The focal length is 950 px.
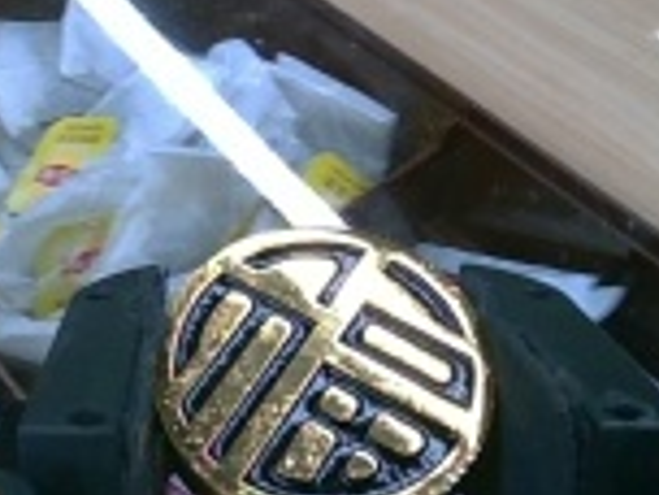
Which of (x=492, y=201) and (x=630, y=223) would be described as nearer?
(x=630, y=223)

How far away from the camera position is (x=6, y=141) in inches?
9.93

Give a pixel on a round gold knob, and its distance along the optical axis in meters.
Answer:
[322, 388], 0.090 meters

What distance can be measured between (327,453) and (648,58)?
297mm

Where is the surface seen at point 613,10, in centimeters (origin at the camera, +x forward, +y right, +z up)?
(36.4, 10.4, 8.7)

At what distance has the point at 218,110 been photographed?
24.9 cm

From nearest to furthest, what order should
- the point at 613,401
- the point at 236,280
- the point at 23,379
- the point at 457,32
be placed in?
1. the point at 613,401
2. the point at 236,280
3. the point at 23,379
4. the point at 457,32

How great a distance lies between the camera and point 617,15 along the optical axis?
1.191ft

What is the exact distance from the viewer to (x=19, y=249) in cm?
21.7

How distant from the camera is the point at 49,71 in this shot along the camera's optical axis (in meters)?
0.265

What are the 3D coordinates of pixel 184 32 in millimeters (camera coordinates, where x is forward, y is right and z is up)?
(284, -45, 65)

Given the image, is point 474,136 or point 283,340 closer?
point 283,340

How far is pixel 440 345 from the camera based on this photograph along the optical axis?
0.307ft

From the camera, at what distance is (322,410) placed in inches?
3.52

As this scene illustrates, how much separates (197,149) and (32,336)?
65mm

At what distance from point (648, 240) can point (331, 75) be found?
0.095m

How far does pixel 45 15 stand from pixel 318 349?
0.219m

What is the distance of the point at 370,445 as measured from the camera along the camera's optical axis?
0.087 m
